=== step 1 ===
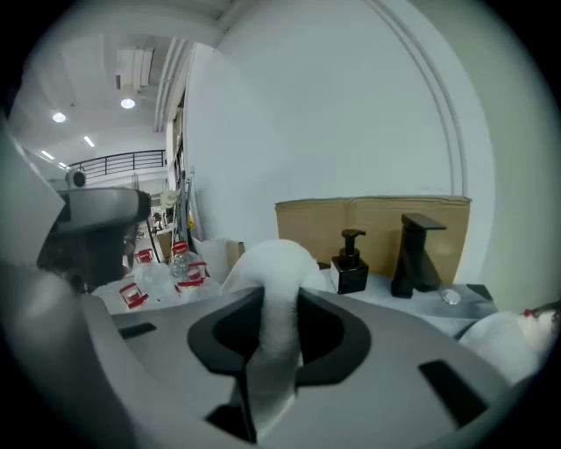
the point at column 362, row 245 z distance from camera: 327 mm.
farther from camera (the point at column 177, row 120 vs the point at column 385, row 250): The point at column 177, row 120.
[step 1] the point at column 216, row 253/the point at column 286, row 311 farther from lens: The point at column 216, row 253.
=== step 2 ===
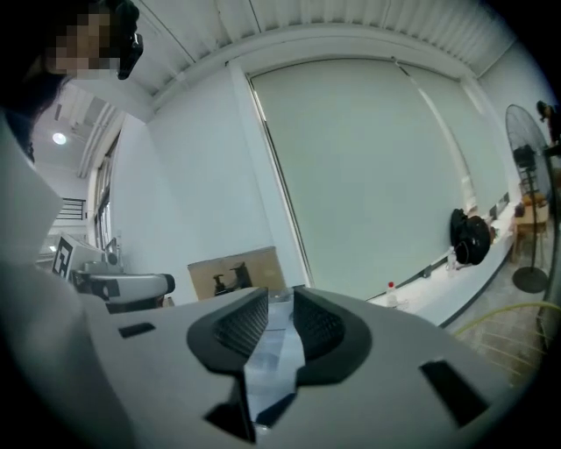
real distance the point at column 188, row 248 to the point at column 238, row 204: 459 mm.
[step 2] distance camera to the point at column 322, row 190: 766 mm.
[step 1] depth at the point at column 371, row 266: 313 mm.
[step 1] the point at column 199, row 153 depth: 1096 mm.
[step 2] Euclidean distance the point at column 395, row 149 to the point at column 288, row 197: 861 mm.
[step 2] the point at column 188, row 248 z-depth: 733 mm.
